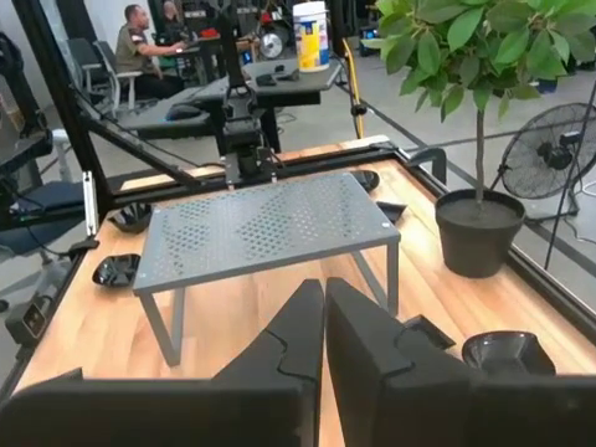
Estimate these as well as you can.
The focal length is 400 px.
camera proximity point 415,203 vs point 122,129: point 415,203
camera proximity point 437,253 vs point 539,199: point 437,253
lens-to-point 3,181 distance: 911 mm
